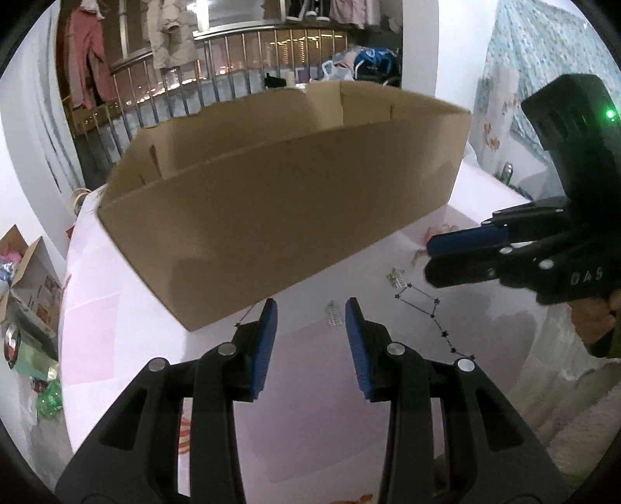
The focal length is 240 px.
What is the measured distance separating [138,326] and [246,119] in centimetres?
26.8

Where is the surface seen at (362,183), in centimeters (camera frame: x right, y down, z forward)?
(3.2, -4.1, 14.8)

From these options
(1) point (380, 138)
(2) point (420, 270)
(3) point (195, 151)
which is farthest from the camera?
(3) point (195, 151)

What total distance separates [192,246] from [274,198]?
0.049m

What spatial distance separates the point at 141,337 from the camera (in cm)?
14.6

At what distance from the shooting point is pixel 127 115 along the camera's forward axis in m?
1.374

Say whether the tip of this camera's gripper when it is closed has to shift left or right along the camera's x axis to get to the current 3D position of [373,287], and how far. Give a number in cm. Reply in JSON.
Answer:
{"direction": "right", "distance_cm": 4.7}

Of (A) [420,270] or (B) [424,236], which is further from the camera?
(B) [424,236]

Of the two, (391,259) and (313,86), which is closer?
(391,259)

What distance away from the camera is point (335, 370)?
13.4cm

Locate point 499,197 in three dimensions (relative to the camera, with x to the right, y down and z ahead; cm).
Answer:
(26.6, -7.2, 25.8)

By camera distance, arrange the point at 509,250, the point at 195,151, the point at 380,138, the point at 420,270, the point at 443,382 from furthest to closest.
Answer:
1. the point at 195,151
2. the point at 420,270
3. the point at 380,138
4. the point at 509,250
5. the point at 443,382

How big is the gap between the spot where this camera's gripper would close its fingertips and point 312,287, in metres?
0.049

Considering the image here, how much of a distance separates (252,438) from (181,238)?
0.391ft

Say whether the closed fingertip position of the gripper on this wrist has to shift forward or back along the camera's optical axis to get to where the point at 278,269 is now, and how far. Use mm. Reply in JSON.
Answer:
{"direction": "forward", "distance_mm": 29}

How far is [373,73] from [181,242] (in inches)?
69.81

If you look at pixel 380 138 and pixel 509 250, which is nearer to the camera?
pixel 509 250

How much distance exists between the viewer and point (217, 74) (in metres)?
1.555

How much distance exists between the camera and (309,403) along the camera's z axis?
120 mm

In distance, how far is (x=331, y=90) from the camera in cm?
30.1

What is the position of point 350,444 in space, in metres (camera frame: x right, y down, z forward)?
(0.022, 0.113, 0.101)

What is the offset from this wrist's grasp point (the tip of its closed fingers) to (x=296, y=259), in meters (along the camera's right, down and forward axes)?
(-0.011, -0.027, 0.032)

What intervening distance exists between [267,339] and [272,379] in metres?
0.058

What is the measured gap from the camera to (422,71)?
956 millimetres

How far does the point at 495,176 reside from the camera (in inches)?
46.07

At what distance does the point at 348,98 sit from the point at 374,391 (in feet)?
1.198

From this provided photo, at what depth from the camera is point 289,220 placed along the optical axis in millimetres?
136
